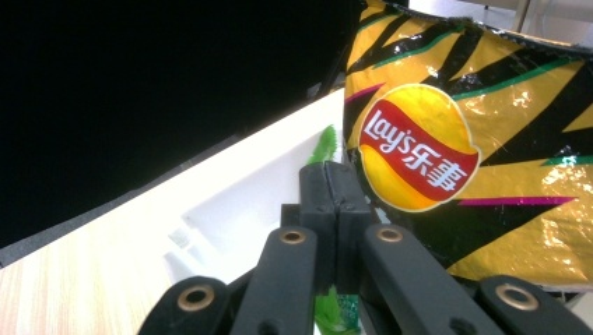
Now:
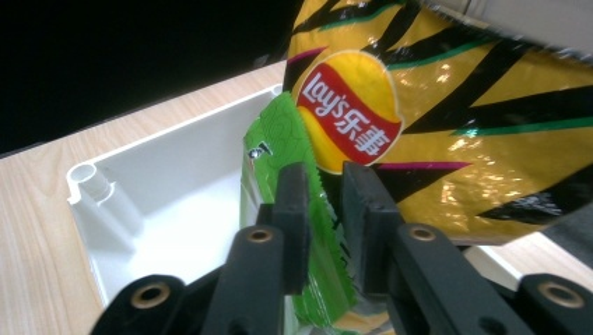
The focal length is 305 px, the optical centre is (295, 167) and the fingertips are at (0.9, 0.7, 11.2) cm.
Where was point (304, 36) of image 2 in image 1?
[359, 75]
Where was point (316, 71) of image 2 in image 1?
[376, 109]
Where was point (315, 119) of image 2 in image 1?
[380, 156]
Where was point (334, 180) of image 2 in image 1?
[409, 219]
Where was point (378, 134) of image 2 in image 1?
[452, 168]
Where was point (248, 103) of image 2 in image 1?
[308, 141]
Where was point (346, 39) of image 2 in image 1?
[403, 73]
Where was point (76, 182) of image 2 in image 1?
[167, 234]
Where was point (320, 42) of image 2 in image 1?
[377, 79]
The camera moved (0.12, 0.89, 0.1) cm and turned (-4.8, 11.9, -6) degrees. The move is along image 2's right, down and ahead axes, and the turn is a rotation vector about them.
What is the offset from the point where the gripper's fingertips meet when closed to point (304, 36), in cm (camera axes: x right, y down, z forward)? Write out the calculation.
Match in image 1: (359, 75)
Lens distortion: small
With the camera's turn undone = (359, 75) rotated by (4.8, -11.9, 6) degrees = (306, 53)
Disparity in y = 53 - 36 = 17 px
Pixels from centre = 53 - 167 = -114 px
Depth = (focal length × move down - pixels from centre × move ahead) / disparity = (305 × 0.89 - (-114) × 0.1) / 17 = (271.45 - (-11.4)) / 17 = 282.85 / 17 = 16.6 cm
Right of the camera = (x - centre x) × depth / focal length = (304 - 295) × 16.6 / 305 = 0.5 cm
Down from the camera = (y - centre y) × depth / focal length = (36 - 167) × 16.6 / 305 = -7.1 cm
From the fingertips = (right, down, depth) - fingertips = (0.5, -7.1, 16.6) - (0.9, 0.7, 11.2) = (-0.4, -7.8, 5.4) cm
Is that point where the fingertips would close? no
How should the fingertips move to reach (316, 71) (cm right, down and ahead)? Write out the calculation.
Match in image 1: (376, 109)
Lens distortion: small
With the camera's turn undone = (376, 109) rotated by (4.8, -11.9, 6) degrees = (319, 90)
Disparity in y = 90 - 71 = 19 px
Pixels from centre = 90 - 167 = -77 px
Depth = (focal length × move down - pixels from centre × move ahead) / disparity = (305 × 0.89 - (-77) × 0.1) / 19 = (271.45 - (-7.7)) / 19 = 279.15 / 19 = 14.7 cm
Right of the camera = (x - centre x) × depth / focal length = (316 - 295) × 14.7 / 305 = 1.0 cm
Down from the camera = (y - centre y) × depth / focal length = (71 - 167) × 14.7 / 305 = -4.6 cm
From the fingertips = (right, down, depth) - fingertips = (1.0, -4.6, 14.7) - (0.9, 0.7, 11.2) = (0.1, -5.3, 3.5) cm
Is that point where the fingertips would close? no
